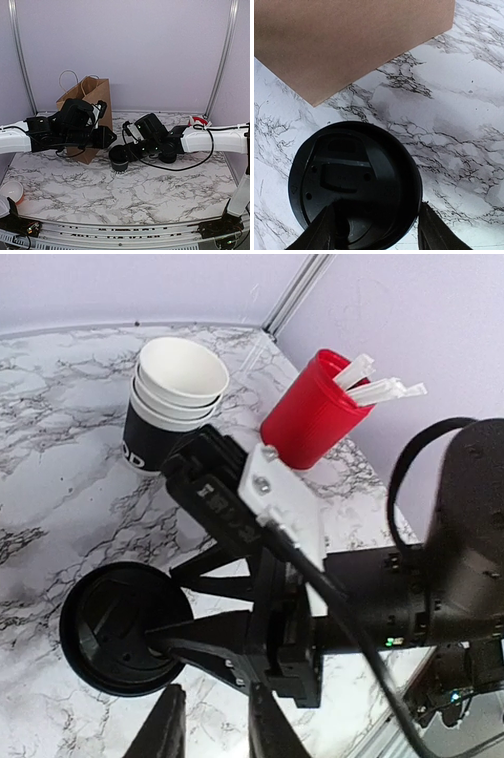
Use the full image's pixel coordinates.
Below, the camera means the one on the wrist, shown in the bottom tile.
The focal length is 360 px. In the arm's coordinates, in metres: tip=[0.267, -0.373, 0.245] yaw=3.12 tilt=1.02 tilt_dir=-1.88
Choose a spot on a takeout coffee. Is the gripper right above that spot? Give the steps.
Takeout coffee: pixel (123, 627)
Spot straight below the gripper: (134, 697)
Offset right in the image ~ -0.009 m
Offset up in the image ~ 0.042 m
Image right, in the arm's axes = (cos(yaw), sin(yaw)) = (cos(3.12), sin(3.12)) = (-1.000, 0.022)
Image up, in the arm's axes = (-sin(yaw), cos(yaw)) = (-0.022, -1.000)
Move = offset right * image right + offset up * image up = -0.009 * (-1.000, 0.022) + 0.042 * (-0.022, -1.000) = (0.008, -0.042) m
Target = tip + move = (0.267, -0.373) + (0.008, -0.042) = (0.275, -0.415) m
Distance to move = sqrt(0.008**2 + (-0.042)**2) = 0.043 m
Lined up (within 0.02 m)? 0.043 >= 0.02, so no
